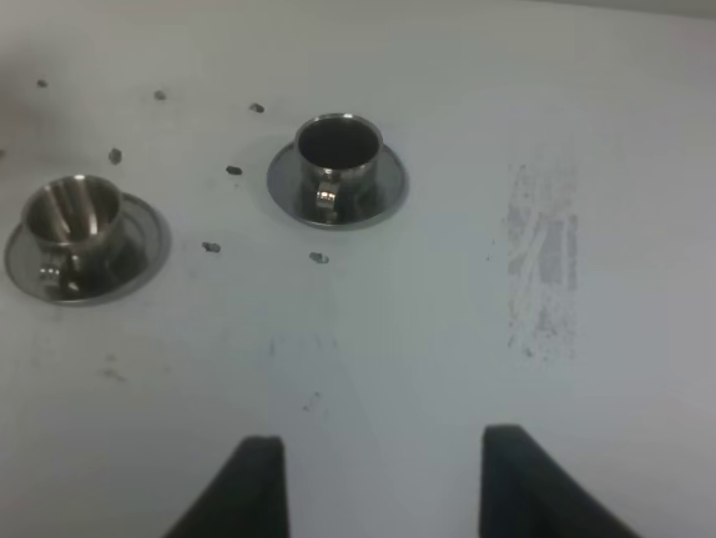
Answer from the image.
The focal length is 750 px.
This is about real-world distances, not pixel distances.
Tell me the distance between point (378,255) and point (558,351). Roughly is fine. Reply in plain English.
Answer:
The estimated distance from point (558,351) to point (378,255) is 0.13m.
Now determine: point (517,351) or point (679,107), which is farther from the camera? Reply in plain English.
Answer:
Measured from the camera, the farther of point (517,351) and point (679,107) is point (679,107).
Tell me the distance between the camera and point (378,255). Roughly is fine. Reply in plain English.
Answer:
Measured from the camera, point (378,255) is 0.48m away.
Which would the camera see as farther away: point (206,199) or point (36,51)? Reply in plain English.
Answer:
Looking at point (206,199) and point (36,51), the one further back is point (36,51).
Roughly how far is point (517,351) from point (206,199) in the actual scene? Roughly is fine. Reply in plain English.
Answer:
Between point (517,351) and point (206,199), the distance is 0.23m.
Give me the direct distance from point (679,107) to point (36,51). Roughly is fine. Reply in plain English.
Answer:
Straight-line distance, point (679,107) to point (36,51): 0.51m.
